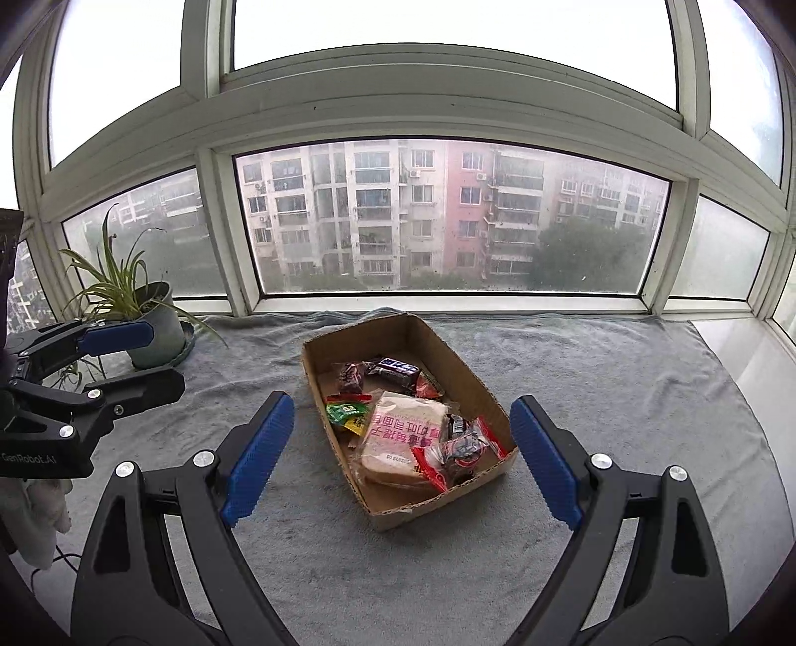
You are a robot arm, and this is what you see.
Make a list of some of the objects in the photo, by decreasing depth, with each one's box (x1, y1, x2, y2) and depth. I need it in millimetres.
- cardboard box: [302, 314, 518, 531]; 461 mm
- dark purple snack packet: [367, 358, 420, 392]; 390 mm
- red candy wrapper: [415, 371, 443, 399]; 371 mm
- green snack packet: [326, 402, 368, 426]; 332 mm
- packaged bread: [357, 391, 447, 487]; 307 mm
- red candy wrapper: [412, 416, 508, 492]; 256 mm

